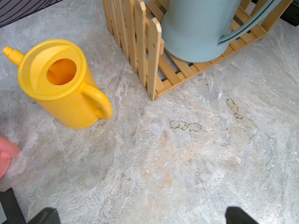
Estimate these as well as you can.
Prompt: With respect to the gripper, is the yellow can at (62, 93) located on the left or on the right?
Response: Left

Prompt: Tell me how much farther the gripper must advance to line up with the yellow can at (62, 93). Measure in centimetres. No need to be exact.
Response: About 15 cm

